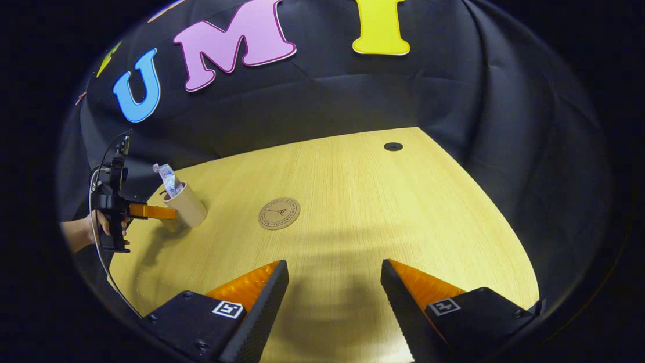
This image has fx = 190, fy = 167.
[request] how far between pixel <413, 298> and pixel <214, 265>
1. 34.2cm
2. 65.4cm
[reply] 1
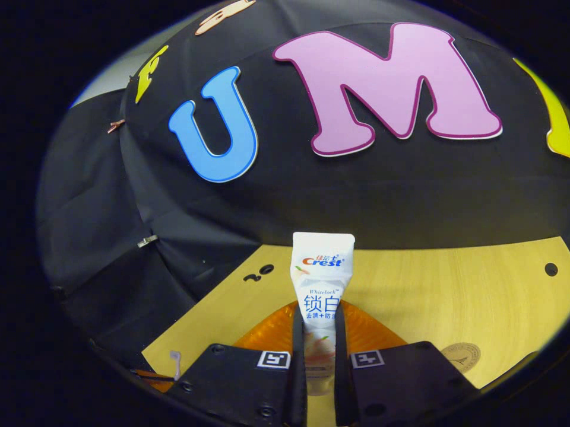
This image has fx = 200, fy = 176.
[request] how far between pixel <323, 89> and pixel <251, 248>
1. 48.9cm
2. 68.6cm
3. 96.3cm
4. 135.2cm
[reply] 2
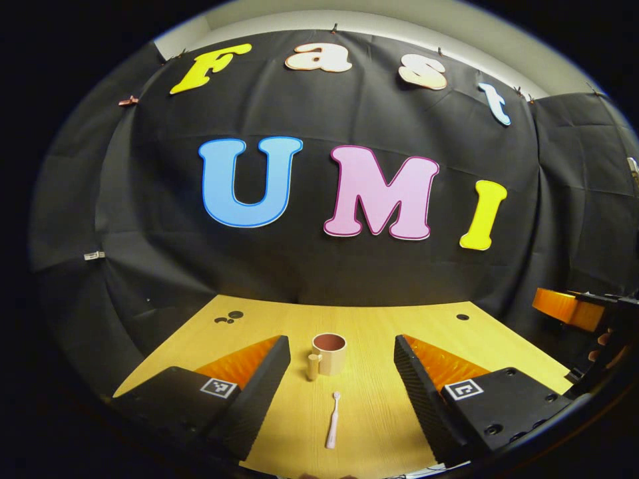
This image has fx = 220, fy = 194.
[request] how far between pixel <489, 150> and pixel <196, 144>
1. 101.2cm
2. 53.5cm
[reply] 1
